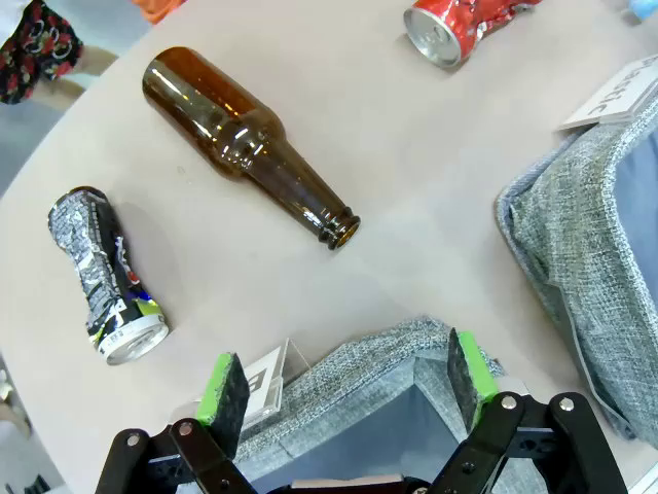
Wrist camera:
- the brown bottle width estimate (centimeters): 5
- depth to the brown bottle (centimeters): 22
